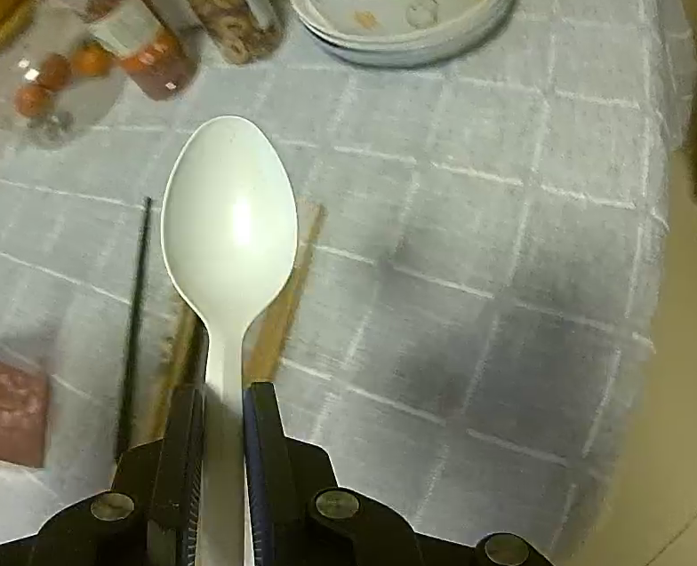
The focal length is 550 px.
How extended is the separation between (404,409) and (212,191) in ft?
0.588

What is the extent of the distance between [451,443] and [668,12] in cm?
40.0

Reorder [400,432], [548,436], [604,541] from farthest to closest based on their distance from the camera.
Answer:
[604,541] > [400,432] > [548,436]

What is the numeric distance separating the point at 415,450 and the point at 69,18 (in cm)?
45.2

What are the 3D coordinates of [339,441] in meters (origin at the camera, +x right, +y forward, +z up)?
(-0.003, 0.283, -0.083)

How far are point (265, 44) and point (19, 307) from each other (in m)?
0.296

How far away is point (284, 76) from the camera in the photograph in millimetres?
404

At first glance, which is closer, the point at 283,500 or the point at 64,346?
the point at 283,500

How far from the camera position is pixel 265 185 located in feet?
0.469

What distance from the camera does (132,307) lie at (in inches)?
13.81

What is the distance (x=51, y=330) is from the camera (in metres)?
0.366

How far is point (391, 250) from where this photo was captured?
0.319m

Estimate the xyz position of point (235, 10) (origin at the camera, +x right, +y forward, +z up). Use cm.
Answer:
(-7.9, 37.5, 20.8)

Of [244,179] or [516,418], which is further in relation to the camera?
[516,418]

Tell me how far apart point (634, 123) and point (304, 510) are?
32.4 centimetres

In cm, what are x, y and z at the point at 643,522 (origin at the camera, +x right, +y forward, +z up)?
(28.9, 42.8, -22.0)

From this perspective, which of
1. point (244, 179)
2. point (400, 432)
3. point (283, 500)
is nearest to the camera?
point (283, 500)

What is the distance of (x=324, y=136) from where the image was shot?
0.367 meters

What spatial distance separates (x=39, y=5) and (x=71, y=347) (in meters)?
0.305

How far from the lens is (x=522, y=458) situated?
254 millimetres

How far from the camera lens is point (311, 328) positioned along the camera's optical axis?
313 millimetres

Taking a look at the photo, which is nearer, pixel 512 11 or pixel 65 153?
pixel 512 11

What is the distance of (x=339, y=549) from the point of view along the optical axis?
0.220ft
